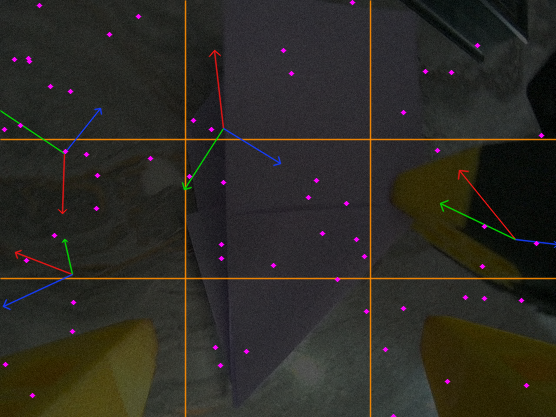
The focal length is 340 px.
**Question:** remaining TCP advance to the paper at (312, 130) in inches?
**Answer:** 3.1 in

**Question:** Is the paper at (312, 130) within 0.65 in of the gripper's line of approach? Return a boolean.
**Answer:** False

